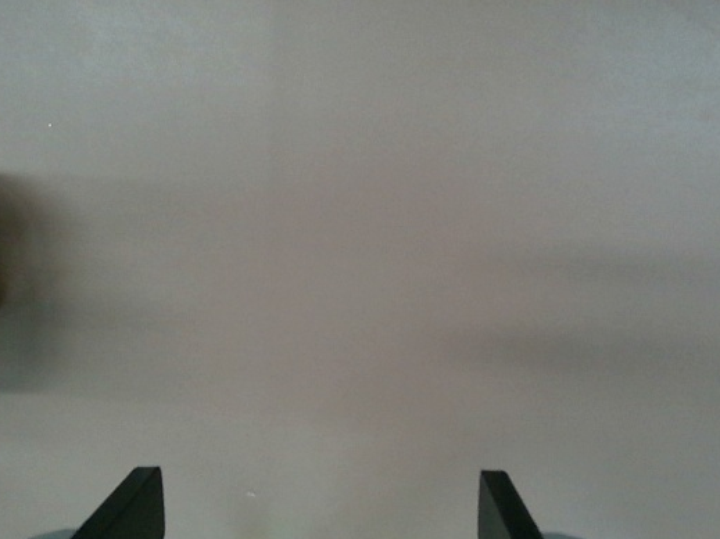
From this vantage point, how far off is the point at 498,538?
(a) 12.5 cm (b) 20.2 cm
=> a
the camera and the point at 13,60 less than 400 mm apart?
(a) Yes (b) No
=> b
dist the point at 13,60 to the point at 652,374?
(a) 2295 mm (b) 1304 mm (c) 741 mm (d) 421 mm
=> c
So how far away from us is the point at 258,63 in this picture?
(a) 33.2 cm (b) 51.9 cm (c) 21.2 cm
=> b
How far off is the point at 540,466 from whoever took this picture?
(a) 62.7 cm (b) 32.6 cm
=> a
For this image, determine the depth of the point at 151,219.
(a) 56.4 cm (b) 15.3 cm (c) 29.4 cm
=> a
